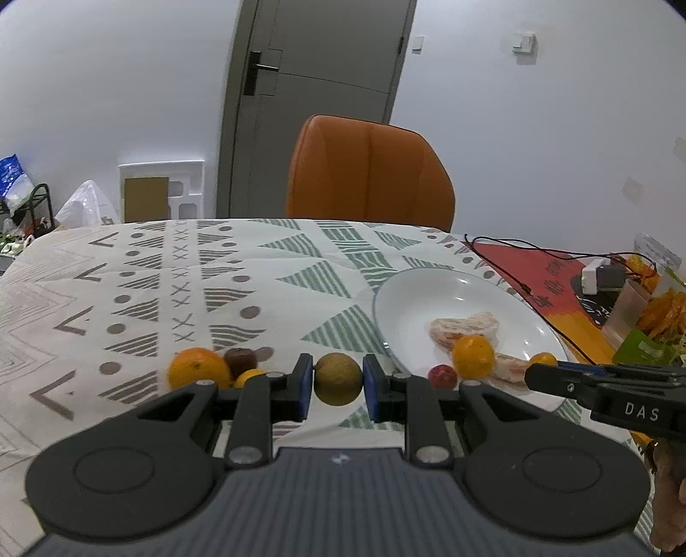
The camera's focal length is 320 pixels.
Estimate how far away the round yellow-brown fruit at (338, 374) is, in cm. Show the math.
Actual span ≈ 2.3 cm
Edge pixels: (338, 352), (338, 405)
Span in pixels = 405 − 352 = 53 px
Distance from the camera = focal length × actual span ÷ span in pixels = 320 × 2.3 ÷ 53 = 13.9 cm
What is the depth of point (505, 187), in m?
0.976
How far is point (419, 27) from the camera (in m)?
1.238
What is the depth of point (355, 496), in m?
0.048
